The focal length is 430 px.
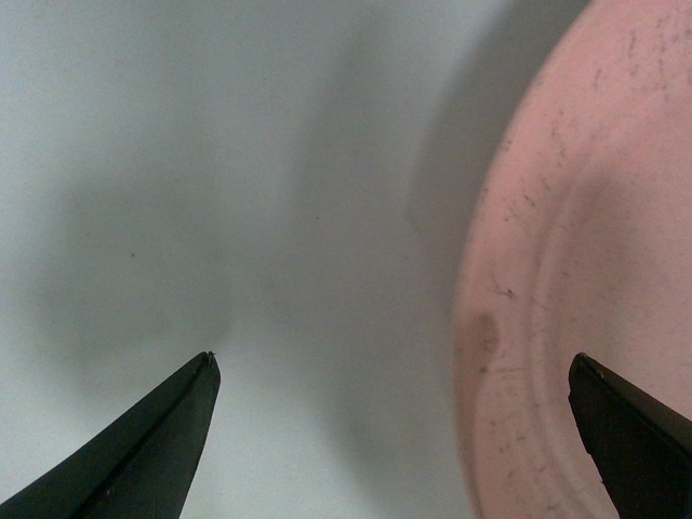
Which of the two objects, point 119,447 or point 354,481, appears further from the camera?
point 354,481

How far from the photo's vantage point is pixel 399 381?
114 millimetres

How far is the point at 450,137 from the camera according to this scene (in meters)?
0.11

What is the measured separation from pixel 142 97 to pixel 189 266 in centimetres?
4.3

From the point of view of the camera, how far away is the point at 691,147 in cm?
11.3

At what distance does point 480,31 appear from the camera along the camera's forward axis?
0.11m

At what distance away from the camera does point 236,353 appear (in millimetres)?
110

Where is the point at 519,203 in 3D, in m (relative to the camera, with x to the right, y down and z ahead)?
(0.043, -0.015, 0.106)

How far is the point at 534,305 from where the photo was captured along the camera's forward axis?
0.11 metres

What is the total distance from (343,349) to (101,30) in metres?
0.10

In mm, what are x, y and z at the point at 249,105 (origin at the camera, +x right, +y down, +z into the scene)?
(-24, -40, 108)

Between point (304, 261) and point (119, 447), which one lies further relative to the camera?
point (304, 261)

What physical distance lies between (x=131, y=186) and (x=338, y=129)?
0.176ft

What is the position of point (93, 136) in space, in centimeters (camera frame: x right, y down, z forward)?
(-6.2, -3.2, 10.5)

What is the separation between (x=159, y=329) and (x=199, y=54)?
0.227 ft

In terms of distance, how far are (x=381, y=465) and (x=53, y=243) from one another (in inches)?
3.98

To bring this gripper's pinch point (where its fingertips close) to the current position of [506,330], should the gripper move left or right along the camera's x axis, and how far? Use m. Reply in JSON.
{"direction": "right", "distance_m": 0.032}

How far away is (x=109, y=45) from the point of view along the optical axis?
10.5 cm

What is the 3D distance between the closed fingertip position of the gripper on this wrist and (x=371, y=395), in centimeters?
1.8

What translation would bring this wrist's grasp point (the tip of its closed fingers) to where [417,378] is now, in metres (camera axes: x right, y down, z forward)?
(0.010, 0.009, 0.012)

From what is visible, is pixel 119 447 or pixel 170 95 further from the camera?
pixel 170 95

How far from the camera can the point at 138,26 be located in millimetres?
105

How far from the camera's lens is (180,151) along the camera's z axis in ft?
0.35

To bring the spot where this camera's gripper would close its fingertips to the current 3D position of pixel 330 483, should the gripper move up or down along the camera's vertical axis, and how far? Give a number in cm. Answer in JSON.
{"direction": "down", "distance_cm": 3.7}

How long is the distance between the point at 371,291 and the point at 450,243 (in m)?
0.02
